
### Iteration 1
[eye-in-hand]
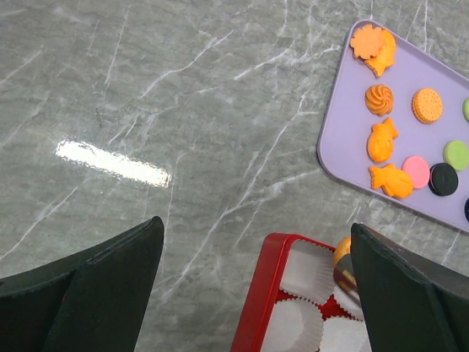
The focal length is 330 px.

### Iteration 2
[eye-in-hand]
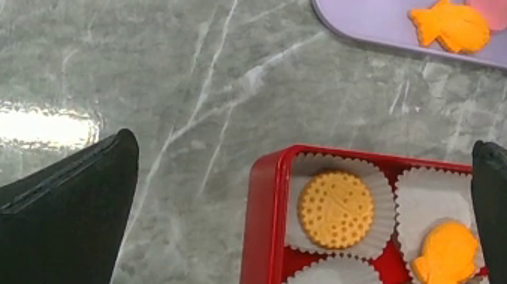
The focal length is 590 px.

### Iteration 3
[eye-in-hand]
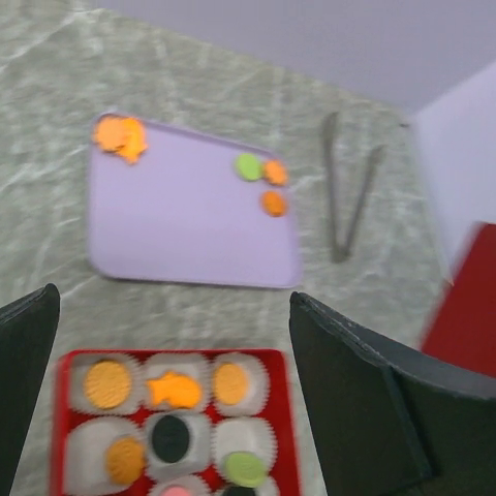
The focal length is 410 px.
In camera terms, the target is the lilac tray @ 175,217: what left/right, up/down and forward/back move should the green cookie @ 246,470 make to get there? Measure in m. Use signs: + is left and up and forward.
(+0.080, +0.282, +0.090)

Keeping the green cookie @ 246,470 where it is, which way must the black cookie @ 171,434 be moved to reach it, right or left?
right

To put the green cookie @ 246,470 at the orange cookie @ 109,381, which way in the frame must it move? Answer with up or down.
up

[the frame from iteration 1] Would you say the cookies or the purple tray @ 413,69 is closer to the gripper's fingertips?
cookies

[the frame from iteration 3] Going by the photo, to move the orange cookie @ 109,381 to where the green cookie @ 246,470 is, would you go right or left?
right

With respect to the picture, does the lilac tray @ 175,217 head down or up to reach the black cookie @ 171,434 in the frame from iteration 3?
down

